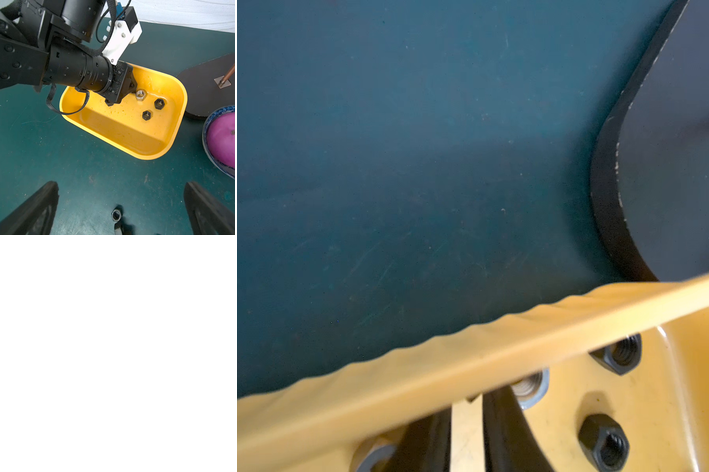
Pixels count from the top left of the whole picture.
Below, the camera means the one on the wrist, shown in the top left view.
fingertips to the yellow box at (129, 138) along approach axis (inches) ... 7
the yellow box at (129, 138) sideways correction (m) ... right by 0.03
